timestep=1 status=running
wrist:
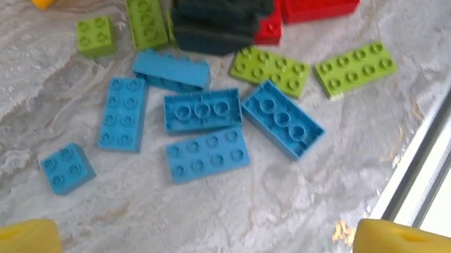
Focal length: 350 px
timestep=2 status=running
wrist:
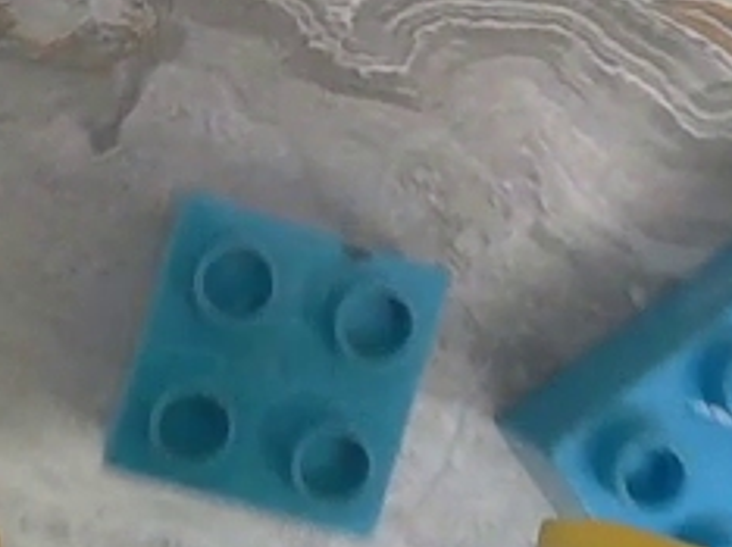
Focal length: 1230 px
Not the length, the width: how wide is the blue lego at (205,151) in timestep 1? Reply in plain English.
Something like 0.03 m.

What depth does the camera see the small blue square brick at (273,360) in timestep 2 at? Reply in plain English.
The small blue square brick at (273,360) in timestep 2 sits about 0.14 m away.

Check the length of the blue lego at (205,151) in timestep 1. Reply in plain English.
It measures roughly 0.06 m.

